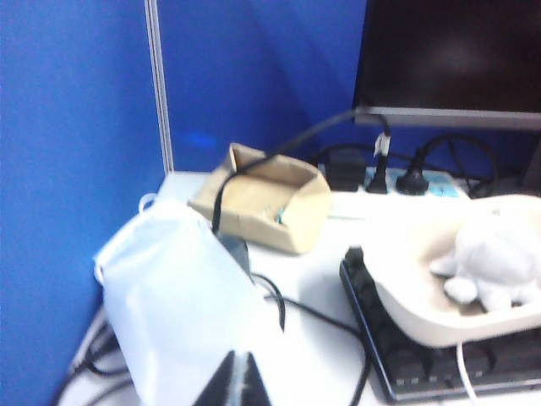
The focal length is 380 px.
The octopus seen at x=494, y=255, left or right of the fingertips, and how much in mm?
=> right 159
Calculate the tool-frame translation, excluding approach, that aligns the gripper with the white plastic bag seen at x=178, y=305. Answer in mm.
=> left 59, down 107
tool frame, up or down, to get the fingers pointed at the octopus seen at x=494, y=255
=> down
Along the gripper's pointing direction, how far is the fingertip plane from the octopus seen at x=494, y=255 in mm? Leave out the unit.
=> 155
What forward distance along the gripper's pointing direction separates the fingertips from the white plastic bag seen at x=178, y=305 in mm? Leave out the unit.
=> 129
